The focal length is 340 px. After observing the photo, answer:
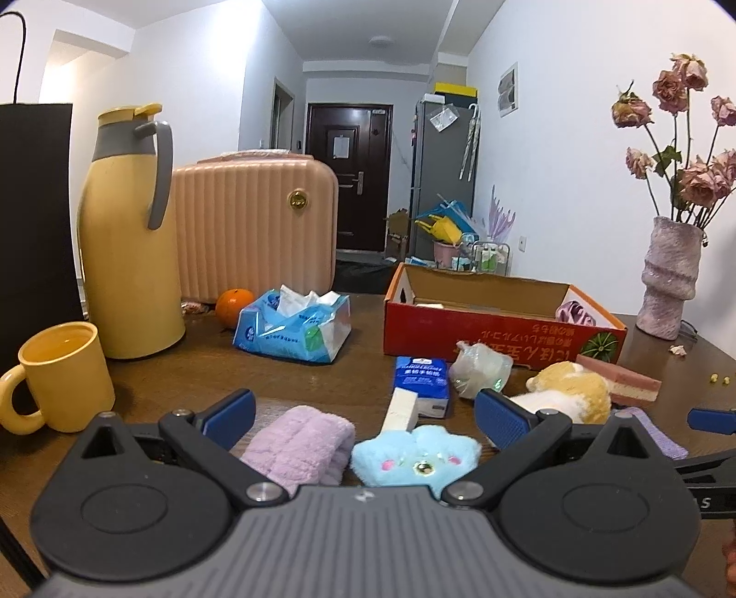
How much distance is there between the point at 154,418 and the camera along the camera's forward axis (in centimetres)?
26.7

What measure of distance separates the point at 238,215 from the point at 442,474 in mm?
438

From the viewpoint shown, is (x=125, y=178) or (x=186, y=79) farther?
(x=186, y=79)

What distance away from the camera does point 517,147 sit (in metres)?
1.82

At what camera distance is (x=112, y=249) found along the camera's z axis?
30.5cm

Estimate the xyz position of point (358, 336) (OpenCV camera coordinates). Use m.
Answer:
(-0.010, 0.041, 0.470)

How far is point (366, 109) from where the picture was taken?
161.43 inches

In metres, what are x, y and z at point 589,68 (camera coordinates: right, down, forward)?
(0.917, -0.975, 0.922)

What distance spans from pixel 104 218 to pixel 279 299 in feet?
0.80

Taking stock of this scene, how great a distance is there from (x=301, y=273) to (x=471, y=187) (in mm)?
2750

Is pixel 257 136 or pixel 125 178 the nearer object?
pixel 125 178

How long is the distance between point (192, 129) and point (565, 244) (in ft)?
9.07

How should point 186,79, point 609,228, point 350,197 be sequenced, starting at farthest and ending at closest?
point 350,197 → point 186,79 → point 609,228

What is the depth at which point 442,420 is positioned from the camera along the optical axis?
11.98 inches

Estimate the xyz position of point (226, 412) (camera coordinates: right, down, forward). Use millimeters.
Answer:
(-50, 37, 111)

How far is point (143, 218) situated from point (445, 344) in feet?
1.26

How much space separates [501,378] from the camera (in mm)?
308

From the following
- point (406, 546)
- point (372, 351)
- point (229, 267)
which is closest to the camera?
point (406, 546)

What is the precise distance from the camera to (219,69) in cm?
211.9

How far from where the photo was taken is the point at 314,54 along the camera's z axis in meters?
3.47

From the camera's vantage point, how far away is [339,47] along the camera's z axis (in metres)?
3.24

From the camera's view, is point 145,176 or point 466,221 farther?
point 466,221

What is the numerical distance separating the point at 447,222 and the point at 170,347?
2485 mm
